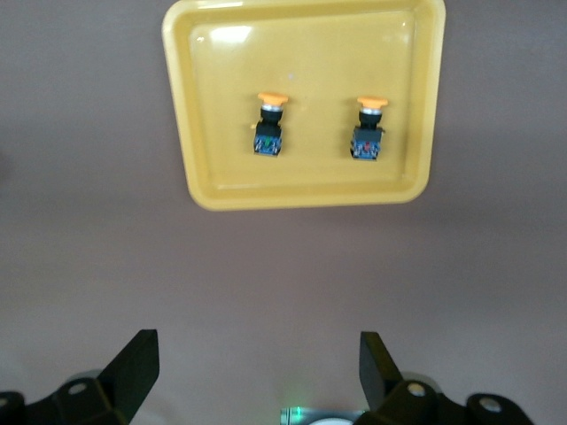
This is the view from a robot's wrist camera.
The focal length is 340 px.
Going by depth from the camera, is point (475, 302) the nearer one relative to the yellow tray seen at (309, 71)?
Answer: No
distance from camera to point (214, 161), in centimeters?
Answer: 49 centimeters
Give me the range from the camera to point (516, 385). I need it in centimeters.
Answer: 64 centimeters
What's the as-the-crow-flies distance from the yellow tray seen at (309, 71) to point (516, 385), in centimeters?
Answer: 68 centimeters
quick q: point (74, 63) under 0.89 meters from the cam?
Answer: Yes
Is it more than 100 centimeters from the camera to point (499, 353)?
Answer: No
